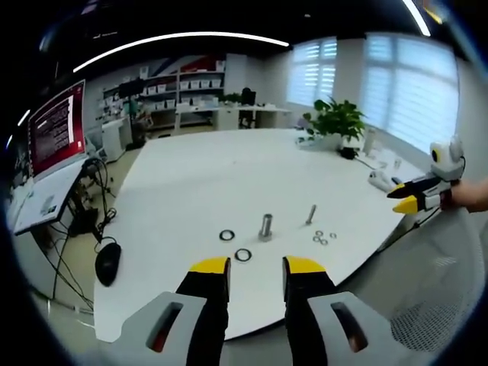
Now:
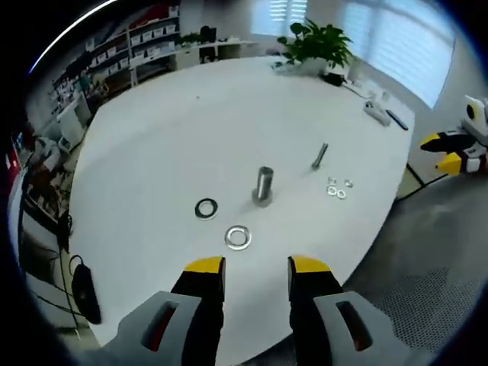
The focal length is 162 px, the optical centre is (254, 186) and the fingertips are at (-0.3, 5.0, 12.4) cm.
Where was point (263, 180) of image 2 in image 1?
[266, 222]
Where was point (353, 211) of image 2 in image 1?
[333, 254]
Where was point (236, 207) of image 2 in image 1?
[247, 238]
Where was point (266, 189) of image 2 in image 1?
[267, 229]
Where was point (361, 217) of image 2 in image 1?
[338, 259]
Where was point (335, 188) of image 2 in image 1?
[321, 238]
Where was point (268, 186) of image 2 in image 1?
[269, 226]
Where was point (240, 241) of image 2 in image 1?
[244, 258]
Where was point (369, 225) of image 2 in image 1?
[345, 264]
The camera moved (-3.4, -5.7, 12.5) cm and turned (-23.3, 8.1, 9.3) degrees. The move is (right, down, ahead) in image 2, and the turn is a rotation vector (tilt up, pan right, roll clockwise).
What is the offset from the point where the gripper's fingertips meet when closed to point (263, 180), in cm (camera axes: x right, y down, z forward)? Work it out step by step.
In image 1: (266, 222)
Lens distortion: small
Without the rotation = (266, 222) rotated by (23.3, -8.1, -9.3) degrees = (243, 155)
Shift in y = 155 - 180 = -25 px
Pixels from centre = 155 - 186 = -31 px
Depth = (focal length * move down - pixels from centre * move ahead) / shift = (162 * (-5.7) - (-31) * 12.5) / (-25) = (-923.4 - (-387.5)) / (-25) = -535.9 / (-25) = 21.4 cm
Right of the camera = (x - centre x) * depth / focal length = (263 - 254) * 21.4 / 162 = 1.2 cm
Down from the camera = (y - centre y) * depth / focal length = (180 - 186) * 21.4 / 162 = -0.8 cm
Offset = (right, down, depth) - fingertips = (1.2, -0.8, 21.4) - (-0.3, 5.0, 12.4) = (1.5, -5.8, 9.0) cm
If I closed now, would that point be between the fingertips? no
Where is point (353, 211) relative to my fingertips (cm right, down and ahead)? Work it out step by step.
In image 1: (333, 254)
Lens distortion: large, but it has little effect on this depth
Without the rotation = (333, 254) rotated by (23.3, -8.1, -9.3) degrees = (306, 173)
Shift in x = 306 - 353 = -47 px
Pixels from centre = 306 - 254 = 52 px
Depth = (focal length * move right - pixels from centre * move ahead) / shift = (162 * (-3.4) - 52 * 12.5) / (-47) = (-550.8 - 650) / (-47) = -1200.8 / (-47) = 25.5 cm
Right of the camera ≈ 18.1 cm
Down from the camera ≈ 4.6 cm
Offset = (right, down, depth) - fingertips = (18.1, 4.6, 25.5) - (-0.3, 5.0, 12.4) = (18.4, -0.4, 13.1) cm
If I closed now, would that point be between the fingertips? no
